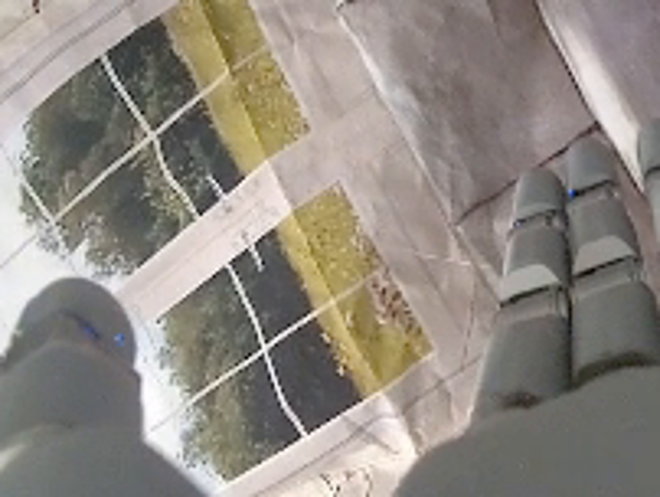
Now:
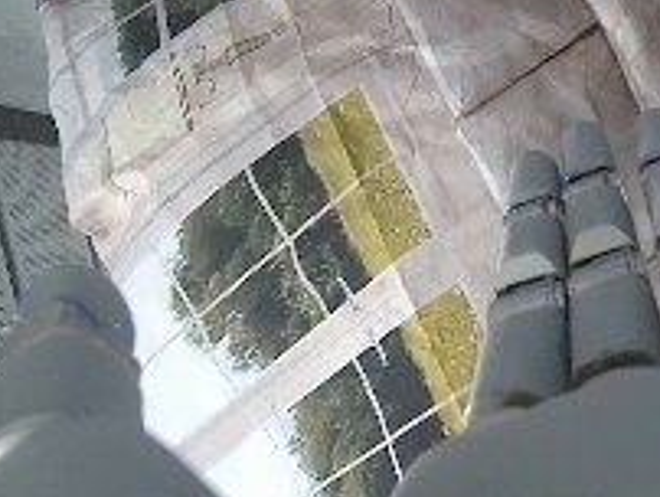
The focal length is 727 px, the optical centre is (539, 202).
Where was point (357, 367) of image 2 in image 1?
[231, 273]
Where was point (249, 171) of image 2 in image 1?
[106, 58]
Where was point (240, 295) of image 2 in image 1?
[99, 196]
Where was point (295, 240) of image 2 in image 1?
[160, 135]
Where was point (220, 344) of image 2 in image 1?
[78, 250]
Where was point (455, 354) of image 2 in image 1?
[336, 257]
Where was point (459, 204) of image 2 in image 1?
[341, 98]
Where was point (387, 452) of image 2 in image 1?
[263, 362]
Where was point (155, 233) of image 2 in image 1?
out of view
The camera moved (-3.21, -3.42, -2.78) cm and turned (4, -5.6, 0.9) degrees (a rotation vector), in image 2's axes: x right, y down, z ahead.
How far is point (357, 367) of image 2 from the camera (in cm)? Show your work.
Same point in image 1: (231, 273)
Lens distortion: small, but non-square pixels can throw off triangulation
Depth ≈ 64.3 cm
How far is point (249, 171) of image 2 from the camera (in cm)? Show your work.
Same point in image 1: (106, 58)
Lens distortion: small, but non-square pixels can throw off triangulation
Depth ≈ 66.9 cm
